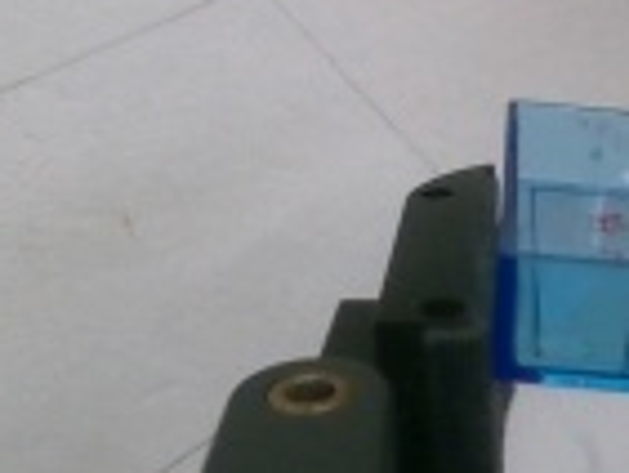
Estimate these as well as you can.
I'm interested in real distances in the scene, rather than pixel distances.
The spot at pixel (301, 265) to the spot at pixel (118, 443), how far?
51 mm

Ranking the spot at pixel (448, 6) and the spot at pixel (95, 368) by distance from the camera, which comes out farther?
the spot at pixel (448, 6)

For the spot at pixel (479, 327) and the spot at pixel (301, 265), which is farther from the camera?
the spot at pixel (301, 265)

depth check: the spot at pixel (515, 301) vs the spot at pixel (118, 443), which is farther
the spot at pixel (118, 443)

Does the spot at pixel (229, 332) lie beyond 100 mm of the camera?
yes

